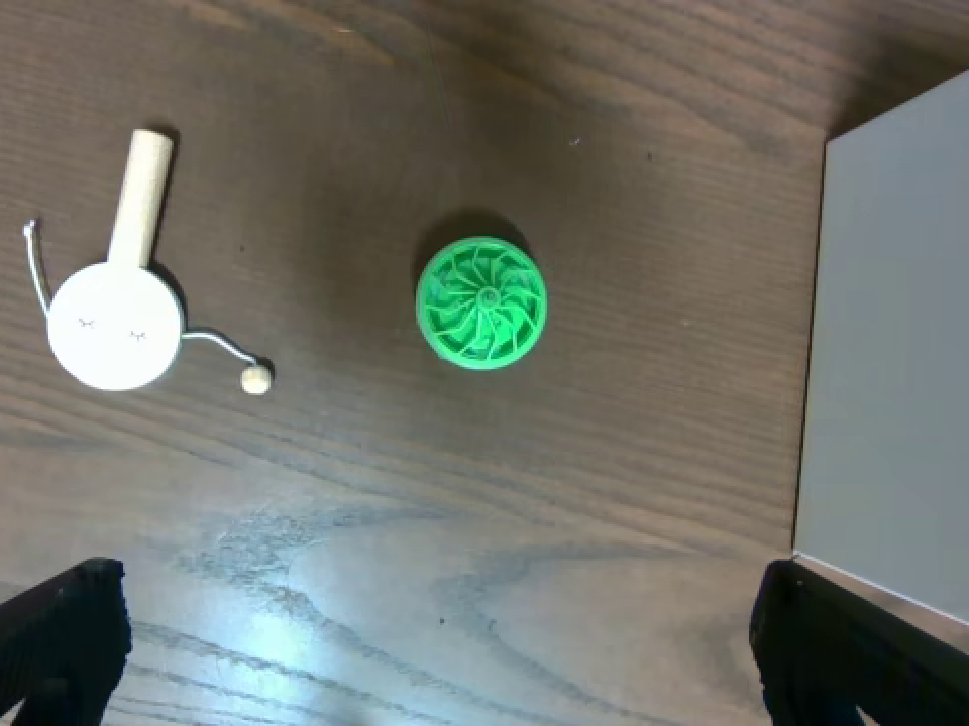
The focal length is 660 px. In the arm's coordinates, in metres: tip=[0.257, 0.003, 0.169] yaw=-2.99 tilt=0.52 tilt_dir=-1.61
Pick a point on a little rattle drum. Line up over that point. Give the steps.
Little rattle drum: pixel (114, 313)
Spot straight below the gripper: (383, 466)
Offset right in the image ~ -0.106 m
Offset up in the image ~ 0.061 m
Image right, in the arm's axes = (cos(yaw), sin(yaw)) = (cos(-2.99), sin(-2.99)) = (-0.989, -0.151)
Image up, in the arm's axes = (-sin(yaw), cos(yaw)) = (0.151, -0.989)
Move = offset right * image right + offset up * image up = -0.106 * (-0.989, -0.151) + 0.061 * (0.151, -0.989) = (0.114, -0.044) m
New position = tip + move = (0.257, 0.003) + (0.114, -0.044) = (0.371, -0.041) m
Length of the move = sqrt(0.114**2 + (-0.044)**2) = 0.122 m
Already lined up (within 0.02 m)? 0.122 >= 0.02, so no
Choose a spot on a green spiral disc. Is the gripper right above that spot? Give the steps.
Green spiral disc: pixel (481, 291)
Spot straight below the gripper: (383, 466)
Offset right in the image ~ 0.036 m
Offset up in the image ~ 0.069 m
Image right, in the arm's axes = (cos(yaw), sin(yaw)) = (cos(-2.99), sin(-2.99)) = (-0.989, -0.151)
Image up, in the arm's axes = (-sin(yaw), cos(yaw)) = (0.151, -0.989)
Move = offset right * image right + offset up * image up = 0.036 * (-0.989, -0.151) + 0.069 * (0.151, -0.989) = (-0.025, -0.074) m
New position = tip + move = (0.257, 0.003) + (-0.025, -0.074) = (0.232, -0.071) m
Length of the move = sqrt((-0.025)**2 + (-0.074)**2) = 0.078 m
Lined up (within 0.02 m)? 0.078 >= 0.02, so no
